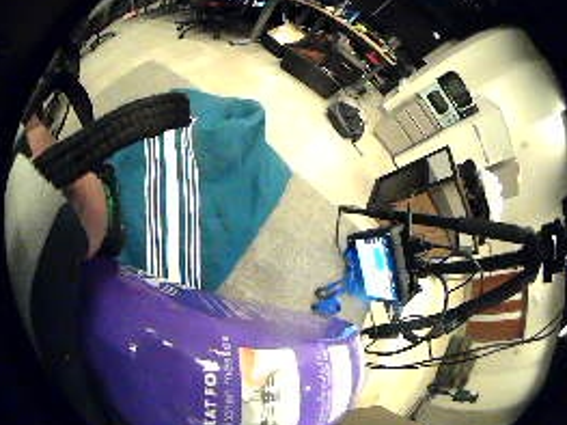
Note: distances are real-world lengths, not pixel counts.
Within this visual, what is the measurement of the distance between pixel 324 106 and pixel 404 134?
2.868 feet

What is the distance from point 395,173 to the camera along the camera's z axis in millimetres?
1133

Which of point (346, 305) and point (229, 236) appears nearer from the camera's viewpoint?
point (229, 236)

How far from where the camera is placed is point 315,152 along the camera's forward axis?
1.064 m

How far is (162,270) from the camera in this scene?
150mm

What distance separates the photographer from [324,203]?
0.992 feet

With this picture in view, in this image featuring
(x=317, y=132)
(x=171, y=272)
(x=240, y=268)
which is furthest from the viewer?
(x=317, y=132)

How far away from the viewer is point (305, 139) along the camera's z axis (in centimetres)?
105.8

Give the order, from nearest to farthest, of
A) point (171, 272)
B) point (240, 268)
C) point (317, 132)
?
point (171, 272) → point (240, 268) → point (317, 132)

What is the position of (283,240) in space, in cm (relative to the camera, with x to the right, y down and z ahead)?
(0.0, 4.4, 25.1)

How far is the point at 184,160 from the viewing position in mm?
159

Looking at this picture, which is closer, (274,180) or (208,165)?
(208,165)

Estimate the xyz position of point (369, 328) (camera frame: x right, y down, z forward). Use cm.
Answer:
(17.4, 24.0, 25.7)

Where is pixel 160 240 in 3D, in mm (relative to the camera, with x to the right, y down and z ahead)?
(-137, 29, 155)

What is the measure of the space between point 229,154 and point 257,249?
0.135 m

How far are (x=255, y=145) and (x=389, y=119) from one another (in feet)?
5.882

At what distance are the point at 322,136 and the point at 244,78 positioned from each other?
737 millimetres

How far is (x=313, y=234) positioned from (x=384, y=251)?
0.121 meters

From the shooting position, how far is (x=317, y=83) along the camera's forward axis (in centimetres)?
118.6

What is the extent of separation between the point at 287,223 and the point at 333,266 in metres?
0.115

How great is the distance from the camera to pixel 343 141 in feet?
4.021

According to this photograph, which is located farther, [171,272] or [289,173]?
[289,173]

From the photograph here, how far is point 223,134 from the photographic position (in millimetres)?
146
